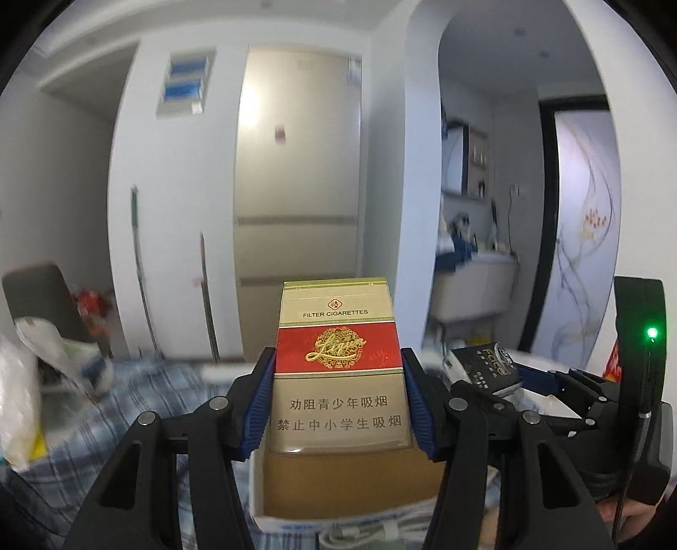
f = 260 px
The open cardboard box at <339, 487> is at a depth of 0.216 metres.
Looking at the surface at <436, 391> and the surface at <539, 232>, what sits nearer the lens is the surface at <436, 391>.
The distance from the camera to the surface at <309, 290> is 0.131 metres.
